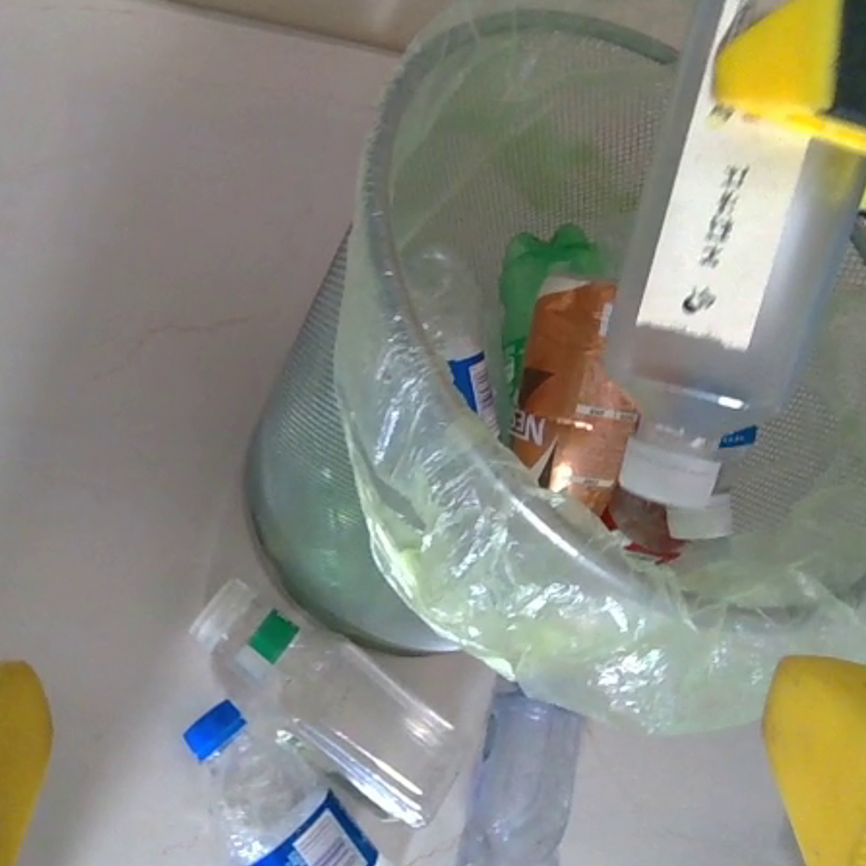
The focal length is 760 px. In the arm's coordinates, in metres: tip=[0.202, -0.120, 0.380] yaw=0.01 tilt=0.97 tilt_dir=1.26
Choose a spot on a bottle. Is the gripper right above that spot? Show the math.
Bottle: pixel (285, 822)
Going straight down, the gripper lands at: (120, 768)
Error right in the picture ≈ 0.077 m
Error up in the picture ≈ -0.025 m
Picture right, in the arm's axes = (cos(yaw), sin(yaw)) = (cos(0.01), sin(0.01)) = (1.000, 0.010)
Picture up, in the arm's axes = (-sin(yaw), cos(yaw)) = (-0.010, 1.000)
Move = error right × picture right + error up × picture up = 0.077 × (1.000, 0.010) + (-0.025) × (-0.010, 1.000) = (0.077, -0.024) m
Goal = tip + move = (0.202, -0.120) + (0.077, -0.024) = (0.279, -0.144) m
Length of the move = √(0.077² + (-0.024)²) = 0.081 m
Lined up (within 0.02 m)? 0.081 ≥ 0.02, so no
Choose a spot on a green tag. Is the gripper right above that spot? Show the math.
Green tag: pixel (272, 638)
Going straight down, the gripper lands at: (120, 768)
Error right in the picture ≈ 0.067 m
Error up in the picture ≈ 0.064 m
Picture right, in the arm's axes = (cos(yaw), sin(yaw)) = (cos(0.01), sin(0.01)) = (1.000, 0.010)
Picture up, in the arm's axes = (-sin(yaw), cos(yaw)) = (-0.010, 1.000)
Move = error right × picture right + error up × picture up = 0.067 × (1.000, 0.010) + 0.064 × (-0.010, 1.000) = (0.066, 0.065) m
Goal = tip + move = (0.202, -0.120) + (0.066, 0.065) = (0.268, -0.055) m
Length of the move = √(0.066² + 0.065²) = 0.093 m
Lined up (within 0.02 m)? 0.093 ≥ 0.02, so no
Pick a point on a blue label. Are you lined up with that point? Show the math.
Blue label: pixel (328, 847)
Going straight down, the gripper lands at: (120, 768)
Error right in the picture ≈ 0.098 m
Error up in the picture ≈ -0.036 m
Picture right, in the arm's axes = (cos(yaw), sin(yaw)) = (cos(0.01), sin(0.01)) = (1.000, 0.010)
Picture up, in the arm's axes = (-sin(yaw), cos(yaw)) = (-0.010, 1.000)
Move = error right × picture right + error up × picture up = 0.098 × (1.000, 0.010) + (-0.036) × (-0.010, 1.000) = (0.098, -0.035) m
Goal = tip + move = (0.202, -0.120) + (0.098, -0.035) = (0.300, -0.155) m
Length of the move = √(0.098² + (-0.035)²) = 0.104 m
Lined up (within 0.02 m)? 0.104 ≥ 0.02, so no
